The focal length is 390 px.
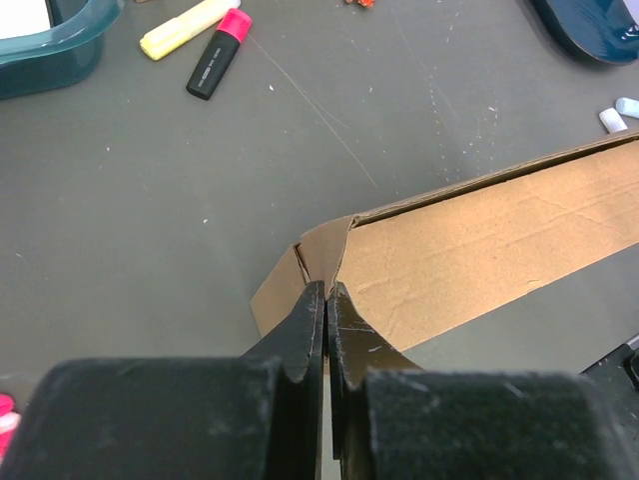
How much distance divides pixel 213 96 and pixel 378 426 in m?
0.404

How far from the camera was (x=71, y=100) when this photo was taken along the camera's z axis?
0.347 m

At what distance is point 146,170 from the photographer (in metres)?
0.348

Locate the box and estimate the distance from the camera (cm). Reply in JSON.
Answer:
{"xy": [480, 240], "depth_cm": 20.1}

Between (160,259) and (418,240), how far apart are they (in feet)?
0.771

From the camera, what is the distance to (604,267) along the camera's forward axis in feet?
1.514

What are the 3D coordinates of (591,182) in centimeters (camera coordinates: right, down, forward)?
(16.3, -3.6, 23.6)

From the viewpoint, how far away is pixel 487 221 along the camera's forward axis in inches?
8.09

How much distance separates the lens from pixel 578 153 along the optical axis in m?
0.237

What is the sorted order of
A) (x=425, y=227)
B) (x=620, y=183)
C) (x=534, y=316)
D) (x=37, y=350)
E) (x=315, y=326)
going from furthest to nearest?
(x=534, y=316)
(x=37, y=350)
(x=620, y=183)
(x=425, y=227)
(x=315, y=326)

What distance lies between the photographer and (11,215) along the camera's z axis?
0.310 metres

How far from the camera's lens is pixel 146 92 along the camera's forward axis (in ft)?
1.205

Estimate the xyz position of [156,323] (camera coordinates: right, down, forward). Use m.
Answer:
(-0.138, 0.068, 0.318)

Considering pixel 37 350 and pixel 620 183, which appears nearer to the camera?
pixel 620 183

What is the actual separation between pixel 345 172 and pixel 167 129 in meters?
0.177

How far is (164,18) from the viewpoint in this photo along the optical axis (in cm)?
39.3
